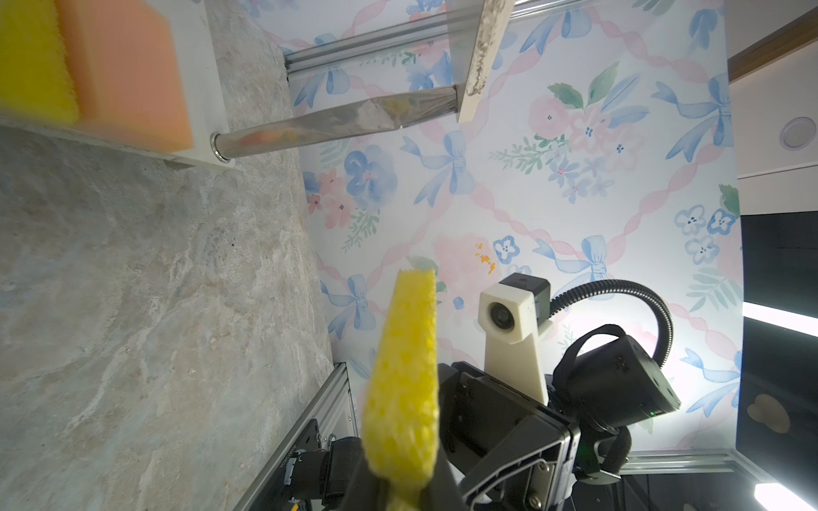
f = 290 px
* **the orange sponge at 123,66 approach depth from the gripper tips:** 17.9 centimetres
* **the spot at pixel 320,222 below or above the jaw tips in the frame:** Above
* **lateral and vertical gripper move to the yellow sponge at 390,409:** Left 0.2 centimetres; up 3.3 centimetres
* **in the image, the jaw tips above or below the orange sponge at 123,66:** Below
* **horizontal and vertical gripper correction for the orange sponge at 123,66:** Left 19.3 centimetres; up 11.3 centimetres
